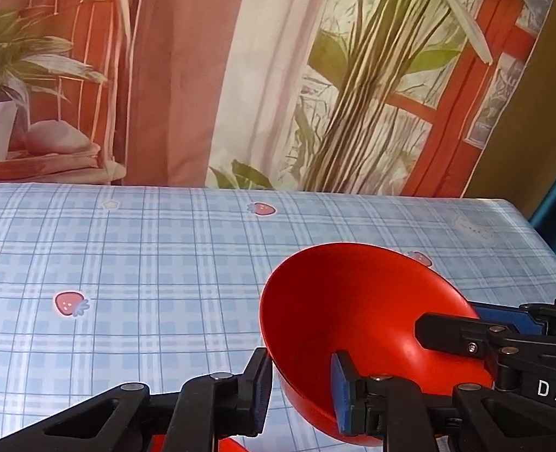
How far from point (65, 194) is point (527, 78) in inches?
22.86

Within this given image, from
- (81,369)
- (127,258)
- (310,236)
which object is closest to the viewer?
(81,369)

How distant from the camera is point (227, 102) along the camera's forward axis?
1.464 ft

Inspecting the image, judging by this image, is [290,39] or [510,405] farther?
[290,39]

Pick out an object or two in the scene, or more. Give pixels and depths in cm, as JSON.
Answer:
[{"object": "red bowl", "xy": [362, 319], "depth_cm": 20.3}, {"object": "table", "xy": [90, 275], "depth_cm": 29.7}]

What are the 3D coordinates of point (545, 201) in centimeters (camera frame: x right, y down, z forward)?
(48.8, -5.5, 63.2)

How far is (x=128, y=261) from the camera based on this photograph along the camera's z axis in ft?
1.043

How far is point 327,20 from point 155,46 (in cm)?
18.1

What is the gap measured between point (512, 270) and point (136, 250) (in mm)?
415

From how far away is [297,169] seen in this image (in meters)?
0.520

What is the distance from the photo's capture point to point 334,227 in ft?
1.360

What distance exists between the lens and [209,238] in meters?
0.360

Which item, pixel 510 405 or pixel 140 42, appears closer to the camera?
pixel 510 405

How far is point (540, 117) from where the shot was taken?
0.512 m

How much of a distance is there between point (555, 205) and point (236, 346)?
642 millimetres

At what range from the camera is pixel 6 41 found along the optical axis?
0.331 m

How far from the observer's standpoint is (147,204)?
0.381 meters

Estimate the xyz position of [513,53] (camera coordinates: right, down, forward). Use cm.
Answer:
(29.5, -22.9, 42.5)
